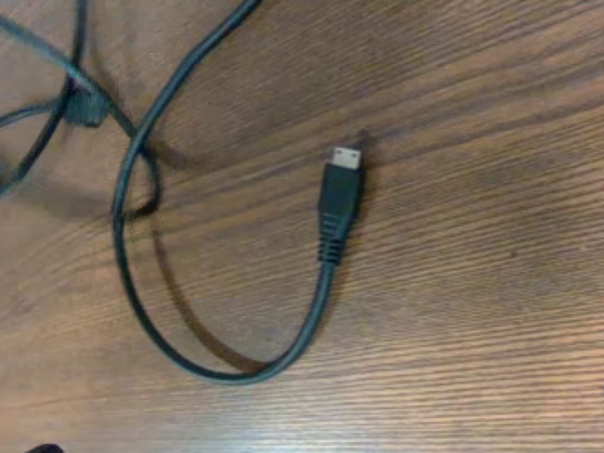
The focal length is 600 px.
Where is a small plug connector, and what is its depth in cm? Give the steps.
Location: (342, 187)
Endpoints: (327, 263), (349, 149)
Size in the image = sqrt((349 - 327)**2 + (263 - 149)**2) = 116 px
Physical size ~ 4.6 cm
Depth = focal length * physical size / size in the image = 600 * 4.6 / 116 = 23.8 cm
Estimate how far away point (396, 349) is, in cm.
22.7
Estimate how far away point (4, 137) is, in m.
0.397
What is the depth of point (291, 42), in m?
0.247
